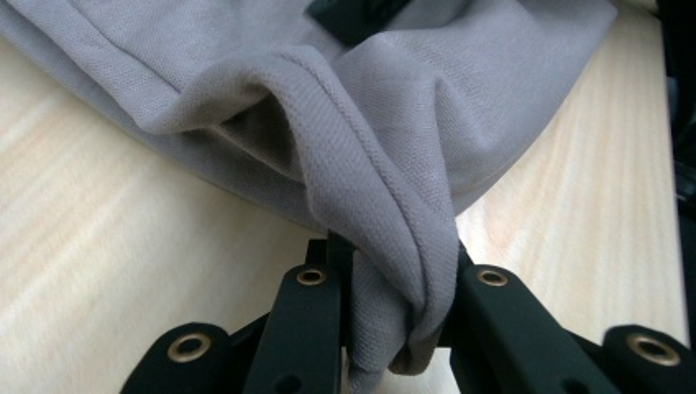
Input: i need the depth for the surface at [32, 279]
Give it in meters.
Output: 0.094 m
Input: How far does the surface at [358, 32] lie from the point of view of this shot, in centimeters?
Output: 10.8 cm
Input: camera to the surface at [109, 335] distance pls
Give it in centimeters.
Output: 9.1 cm
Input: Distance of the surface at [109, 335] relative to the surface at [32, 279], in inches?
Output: 1.0 in
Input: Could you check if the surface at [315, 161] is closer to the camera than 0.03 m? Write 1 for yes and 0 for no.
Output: 0
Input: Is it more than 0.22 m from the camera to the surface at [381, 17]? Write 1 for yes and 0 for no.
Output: 0
